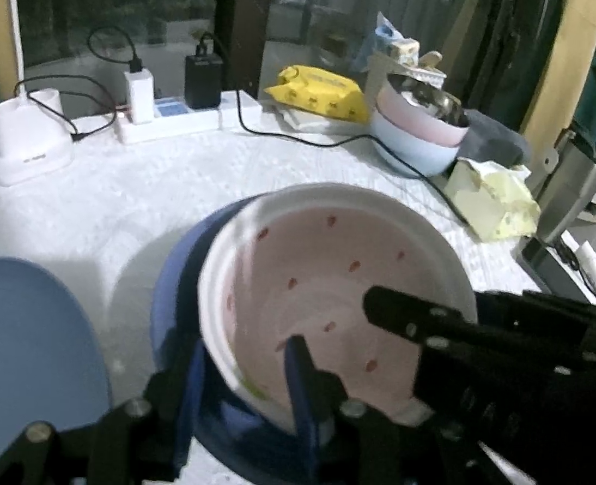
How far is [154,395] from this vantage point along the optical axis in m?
0.078

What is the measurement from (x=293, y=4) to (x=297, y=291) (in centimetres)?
58.9

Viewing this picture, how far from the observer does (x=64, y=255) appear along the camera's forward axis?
219 mm

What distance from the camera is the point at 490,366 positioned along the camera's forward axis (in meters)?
0.065

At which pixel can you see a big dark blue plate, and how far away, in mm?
(178,287), 135 mm

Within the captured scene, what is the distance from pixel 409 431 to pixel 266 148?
14.17 inches

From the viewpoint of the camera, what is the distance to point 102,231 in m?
0.248

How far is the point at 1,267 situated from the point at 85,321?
79mm

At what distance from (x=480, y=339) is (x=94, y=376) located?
6.60 inches

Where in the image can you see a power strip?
[178,121]

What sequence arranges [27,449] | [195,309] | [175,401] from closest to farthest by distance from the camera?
[27,449]
[175,401]
[195,309]

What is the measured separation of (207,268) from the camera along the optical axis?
128 mm

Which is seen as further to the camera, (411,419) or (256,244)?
(256,244)

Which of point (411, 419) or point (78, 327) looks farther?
point (78, 327)

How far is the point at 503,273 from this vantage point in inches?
12.66

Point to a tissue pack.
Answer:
(495, 193)

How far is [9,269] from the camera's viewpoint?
0.150 metres

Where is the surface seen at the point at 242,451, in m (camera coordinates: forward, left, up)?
(0.092, 0.016, -0.068)

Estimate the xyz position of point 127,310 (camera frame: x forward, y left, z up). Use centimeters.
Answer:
(20.4, 11.6, -4.6)

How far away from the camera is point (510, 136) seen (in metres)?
0.448
